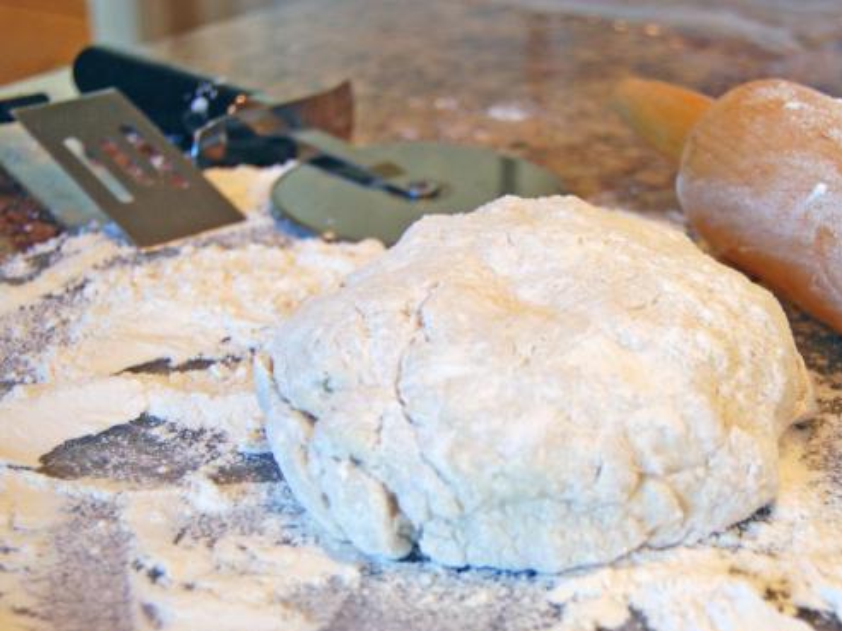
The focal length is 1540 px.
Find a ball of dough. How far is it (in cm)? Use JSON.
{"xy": [533, 392], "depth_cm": 42.7}
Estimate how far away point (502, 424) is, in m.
0.422
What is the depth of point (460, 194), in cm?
61.6
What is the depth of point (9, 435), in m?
0.477
